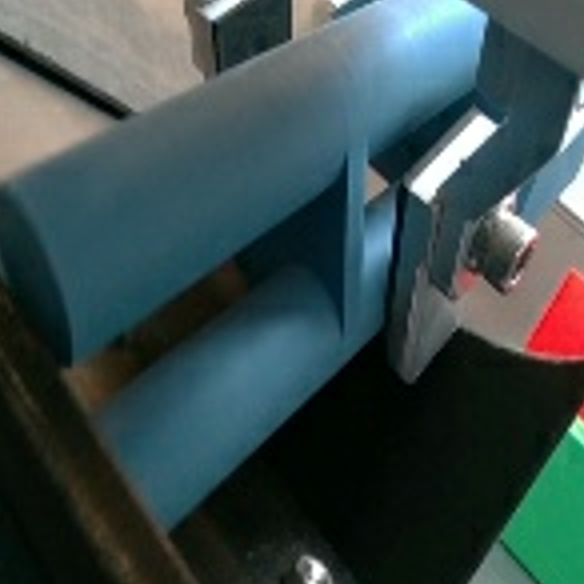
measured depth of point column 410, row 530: 145 mm
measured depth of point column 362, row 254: 116 mm
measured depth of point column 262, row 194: 93 mm
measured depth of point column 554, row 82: 92 mm
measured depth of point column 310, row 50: 103 mm
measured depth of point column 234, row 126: 89 mm
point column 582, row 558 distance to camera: 263 mm
